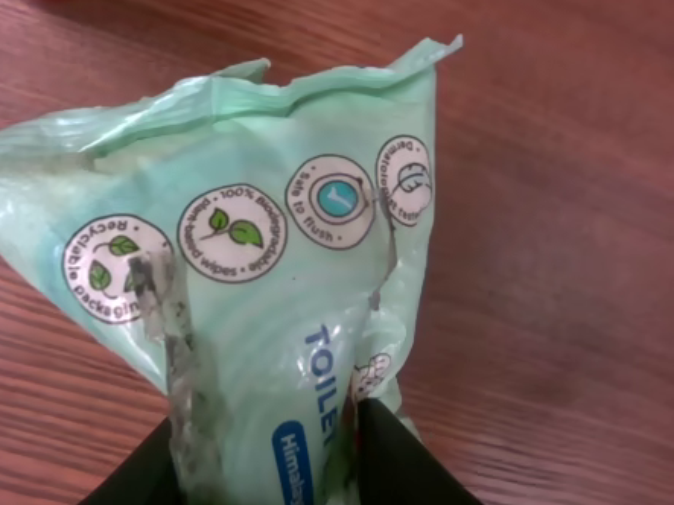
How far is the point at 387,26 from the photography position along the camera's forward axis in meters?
0.205

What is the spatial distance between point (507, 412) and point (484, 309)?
0.062 meters

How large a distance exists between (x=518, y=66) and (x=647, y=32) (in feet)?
0.189

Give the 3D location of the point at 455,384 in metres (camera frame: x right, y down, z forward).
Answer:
(0.059, 0.067, 0.258)

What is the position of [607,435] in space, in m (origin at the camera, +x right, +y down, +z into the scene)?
(0.146, 0.100, 0.284)

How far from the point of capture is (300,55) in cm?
20.2

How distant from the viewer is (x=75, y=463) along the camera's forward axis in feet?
0.775

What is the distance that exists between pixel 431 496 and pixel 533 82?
20.4cm

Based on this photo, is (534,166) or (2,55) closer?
(2,55)

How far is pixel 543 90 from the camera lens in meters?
0.223

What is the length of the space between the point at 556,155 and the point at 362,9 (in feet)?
0.354

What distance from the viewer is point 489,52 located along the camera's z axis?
0.704 ft

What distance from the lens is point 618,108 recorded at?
0.231 meters

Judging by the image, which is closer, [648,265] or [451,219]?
[451,219]

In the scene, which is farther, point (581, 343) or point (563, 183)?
point (581, 343)

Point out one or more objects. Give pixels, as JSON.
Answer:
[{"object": "pale green wipes packet", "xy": [253, 265]}]

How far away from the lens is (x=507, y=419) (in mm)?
270

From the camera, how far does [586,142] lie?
0.233m
